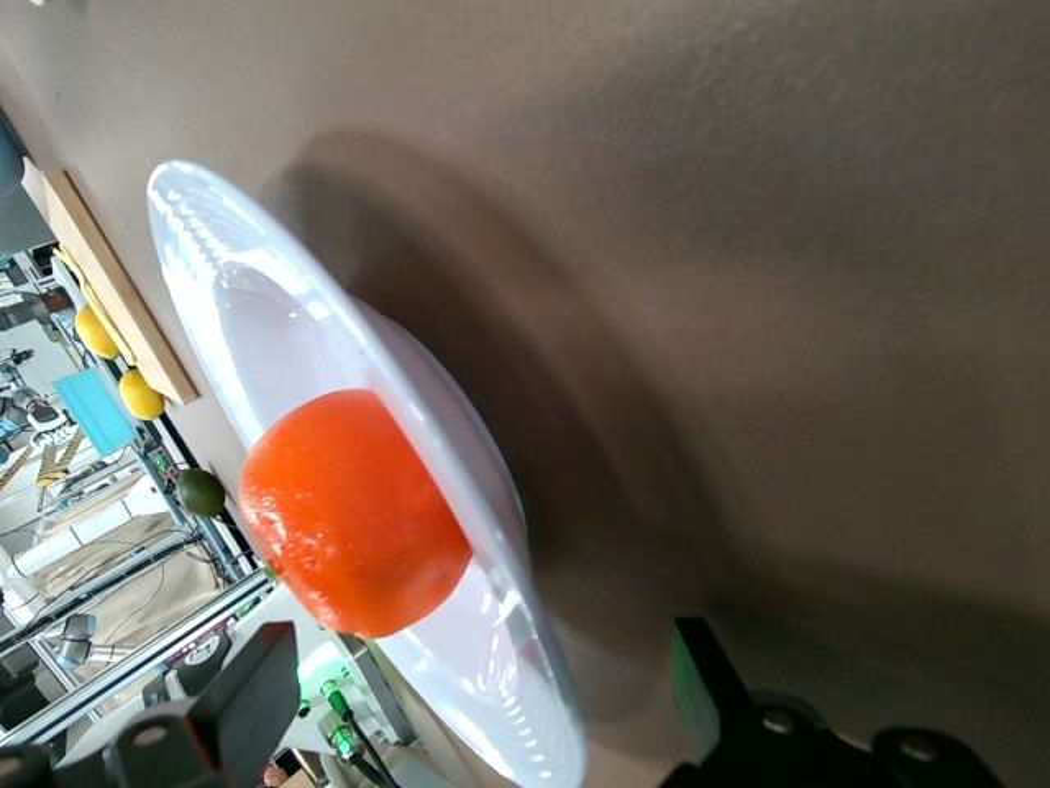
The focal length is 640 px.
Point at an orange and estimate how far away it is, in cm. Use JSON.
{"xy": [353, 511], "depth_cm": 16.7}
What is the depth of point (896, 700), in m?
0.109
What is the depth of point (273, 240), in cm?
12.6
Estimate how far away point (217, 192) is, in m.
0.139
